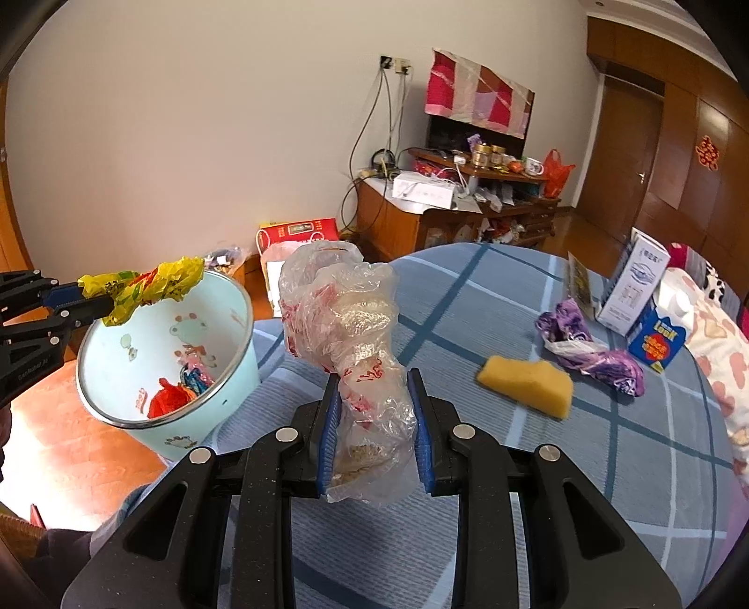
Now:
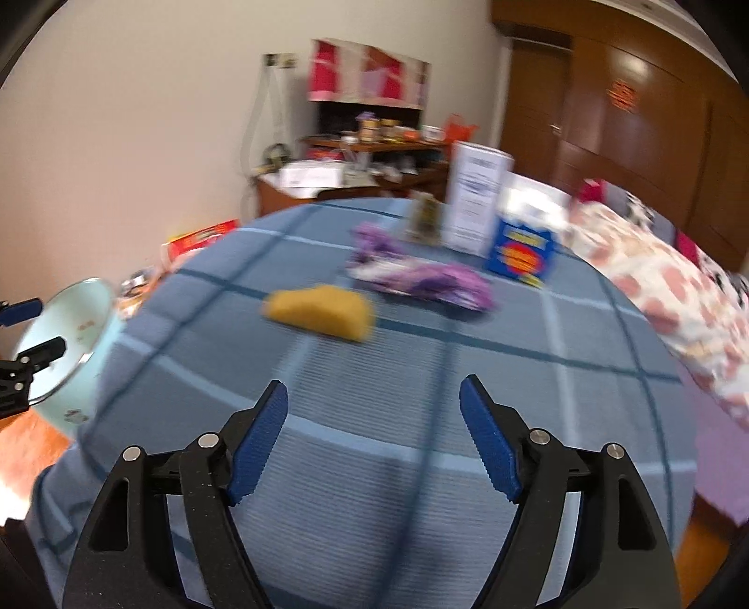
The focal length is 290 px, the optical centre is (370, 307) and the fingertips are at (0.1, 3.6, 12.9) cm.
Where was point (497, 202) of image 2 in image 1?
[651, 293]
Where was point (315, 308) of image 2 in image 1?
[536, 385]
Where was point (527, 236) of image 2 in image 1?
[667, 330]
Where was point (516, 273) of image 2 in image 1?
[650, 359]
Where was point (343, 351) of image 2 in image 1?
[547, 426]
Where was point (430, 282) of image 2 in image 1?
[612, 369]
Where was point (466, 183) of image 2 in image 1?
[634, 271]
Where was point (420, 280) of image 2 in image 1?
[604, 365]
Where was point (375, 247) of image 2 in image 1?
[571, 324]
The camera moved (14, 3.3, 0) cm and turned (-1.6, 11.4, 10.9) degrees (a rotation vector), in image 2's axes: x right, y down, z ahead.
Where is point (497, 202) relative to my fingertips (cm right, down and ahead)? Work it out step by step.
In image 1: (651, 293)
Lens distortion: too large to triangulate
Depth ≈ 28.7 cm
Right of the camera ≈ 14.2 cm
Down from the camera ≈ -11.8 cm
From the fingertips = (right, down, depth) − fingertips = (14.2, -11.8, 28.7) − (0.1, 3.6, 12.9) = (14.1, -15.4, 15.8) cm
Between the fingers? no
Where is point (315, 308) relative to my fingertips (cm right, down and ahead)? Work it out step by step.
In image 1: (536, 385)
Lens distortion: too large to triangulate
Depth ≈ 21.3 cm
Right of the camera = (x − centre x) × depth ÷ focal length = (315 − 370) × 21.3 ÷ 290 = -4.0 cm
Down from the camera = (y − centre y) × depth ÷ focal length = (308 − 307) × 21.3 ÷ 290 = 0.1 cm
From the fingertips = (right, down, depth) − fingertips = (-4.0, 0.1, 21.3) − (0.1, 3.6, 12.9) = (-4.1, -3.5, 8.4) cm
Between the fingers? no
